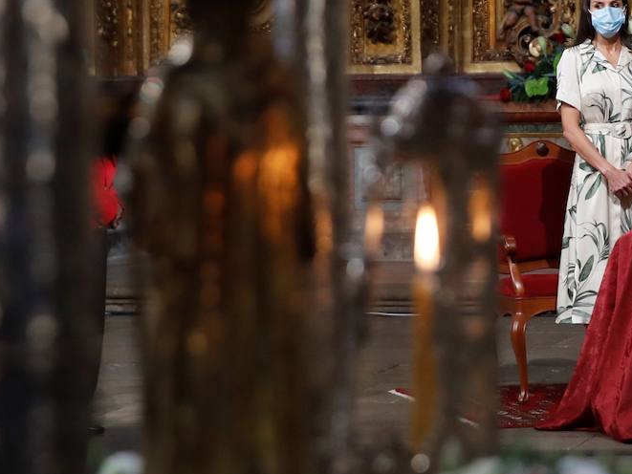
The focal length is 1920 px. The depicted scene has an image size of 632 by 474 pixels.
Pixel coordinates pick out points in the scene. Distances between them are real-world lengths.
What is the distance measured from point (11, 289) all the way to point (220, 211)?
1.17 ft

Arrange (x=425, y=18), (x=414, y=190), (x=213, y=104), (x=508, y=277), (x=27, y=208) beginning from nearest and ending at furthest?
(x=27, y=208)
(x=213, y=104)
(x=414, y=190)
(x=508, y=277)
(x=425, y=18)

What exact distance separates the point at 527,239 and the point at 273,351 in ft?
17.8

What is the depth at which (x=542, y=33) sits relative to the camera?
11.0 metres

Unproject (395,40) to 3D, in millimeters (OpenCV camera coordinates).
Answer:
(450, -1115, 10883)

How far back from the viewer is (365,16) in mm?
10860

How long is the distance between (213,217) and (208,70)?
0.13 metres

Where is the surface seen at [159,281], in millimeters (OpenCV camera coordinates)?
(-137, 39, 1681)

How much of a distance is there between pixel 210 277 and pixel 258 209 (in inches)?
3.1

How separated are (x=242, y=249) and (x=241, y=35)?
0.19 meters

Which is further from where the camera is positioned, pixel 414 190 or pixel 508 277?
pixel 508 277

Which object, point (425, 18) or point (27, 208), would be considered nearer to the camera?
point (27, 208)

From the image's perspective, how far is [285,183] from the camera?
1.75 m

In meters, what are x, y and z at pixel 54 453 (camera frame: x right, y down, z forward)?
(-0.19, 0.15, 1.38)

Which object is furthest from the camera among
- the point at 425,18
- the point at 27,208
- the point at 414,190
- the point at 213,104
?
the point at 425,18

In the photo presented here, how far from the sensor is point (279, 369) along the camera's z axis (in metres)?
1.73

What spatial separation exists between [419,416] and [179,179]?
2.32 ft

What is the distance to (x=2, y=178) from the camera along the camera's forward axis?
4.45 feet

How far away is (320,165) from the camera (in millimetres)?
2118

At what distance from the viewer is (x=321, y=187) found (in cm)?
208

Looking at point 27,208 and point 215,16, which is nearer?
point 27,208

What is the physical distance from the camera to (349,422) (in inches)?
86.0

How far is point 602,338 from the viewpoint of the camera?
19.6 ft
